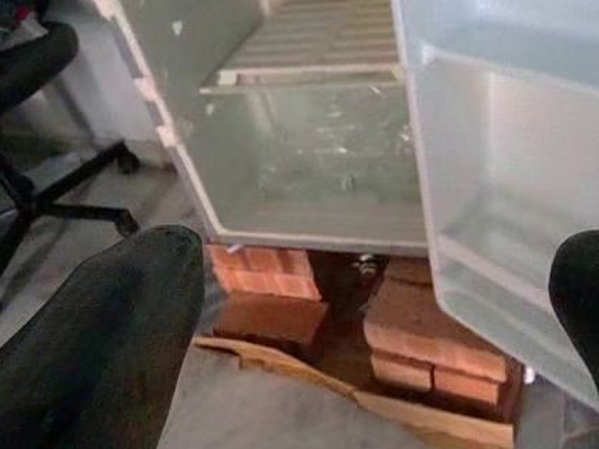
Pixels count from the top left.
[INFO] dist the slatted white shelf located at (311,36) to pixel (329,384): 53.8 cm
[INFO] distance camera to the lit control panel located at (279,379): Lit control panel not found
